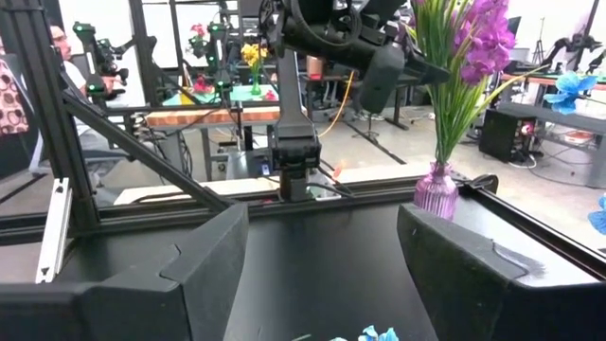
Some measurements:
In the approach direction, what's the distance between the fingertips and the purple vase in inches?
12.2
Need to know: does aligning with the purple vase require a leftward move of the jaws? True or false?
false
